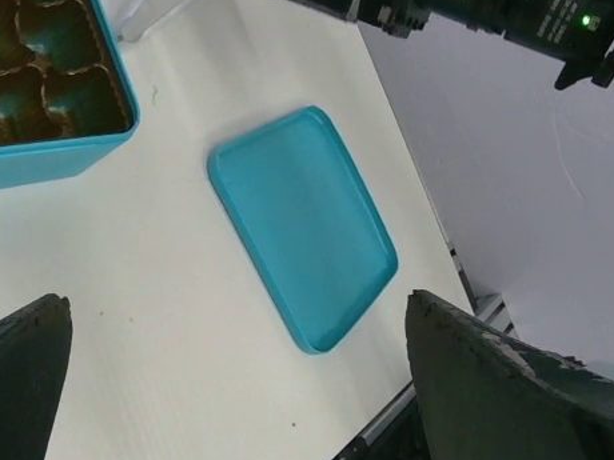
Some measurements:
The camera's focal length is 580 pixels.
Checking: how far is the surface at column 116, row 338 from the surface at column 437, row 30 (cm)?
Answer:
59.8cm.
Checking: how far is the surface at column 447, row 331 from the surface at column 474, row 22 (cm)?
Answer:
28.7cm.
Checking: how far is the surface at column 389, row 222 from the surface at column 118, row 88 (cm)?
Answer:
36.9cm.
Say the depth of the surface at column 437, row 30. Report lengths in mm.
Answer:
757mm.
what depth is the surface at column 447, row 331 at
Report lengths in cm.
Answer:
12.3cm.
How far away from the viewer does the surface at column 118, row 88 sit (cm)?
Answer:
32.4cm.
